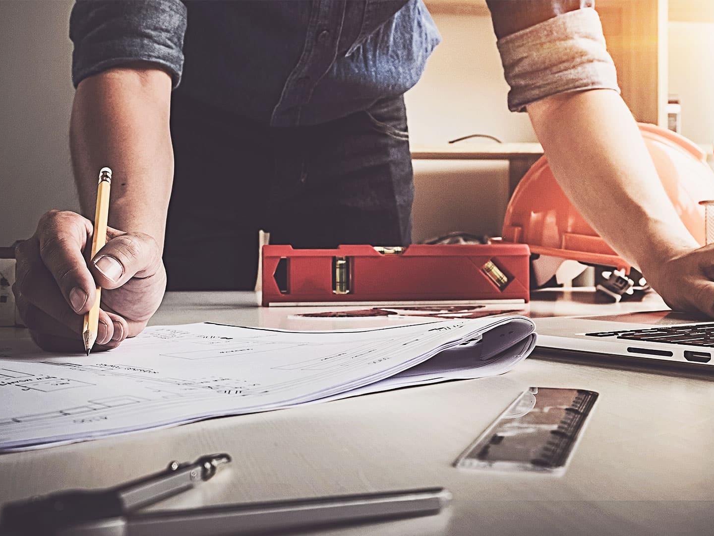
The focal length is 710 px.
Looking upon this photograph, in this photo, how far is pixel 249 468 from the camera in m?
0.22

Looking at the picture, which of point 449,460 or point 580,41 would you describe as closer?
point 449,460

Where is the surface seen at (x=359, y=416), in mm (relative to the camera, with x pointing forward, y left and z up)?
(296, -1, -61)

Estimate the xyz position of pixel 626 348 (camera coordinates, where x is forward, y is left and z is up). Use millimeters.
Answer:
(431, -162, -48)

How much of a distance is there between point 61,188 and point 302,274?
111cm

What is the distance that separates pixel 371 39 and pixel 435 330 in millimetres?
742

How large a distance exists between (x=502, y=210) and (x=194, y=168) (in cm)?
115

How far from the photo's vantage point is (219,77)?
104 cm

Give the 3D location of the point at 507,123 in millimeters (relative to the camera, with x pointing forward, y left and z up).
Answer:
(2070, -436, 417)

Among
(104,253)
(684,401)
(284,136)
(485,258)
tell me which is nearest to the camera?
(684,401)

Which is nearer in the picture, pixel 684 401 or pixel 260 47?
pixel 684 401

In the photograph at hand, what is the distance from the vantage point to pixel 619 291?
95cm

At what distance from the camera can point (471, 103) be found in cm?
204

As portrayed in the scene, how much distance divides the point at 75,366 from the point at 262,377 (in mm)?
118

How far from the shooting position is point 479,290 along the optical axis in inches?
34.3

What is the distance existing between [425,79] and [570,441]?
1873 mm

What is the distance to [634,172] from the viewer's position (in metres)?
0.84

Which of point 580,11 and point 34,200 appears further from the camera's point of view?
point 34,200

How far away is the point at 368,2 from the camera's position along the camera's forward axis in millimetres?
953

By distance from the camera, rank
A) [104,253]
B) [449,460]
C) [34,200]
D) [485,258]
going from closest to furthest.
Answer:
[449,460]
[104,253]
[485,258]
[34,200]

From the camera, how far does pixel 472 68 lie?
2.04m

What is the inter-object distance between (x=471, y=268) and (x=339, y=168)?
0.38 meters

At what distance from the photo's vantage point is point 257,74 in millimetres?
1011
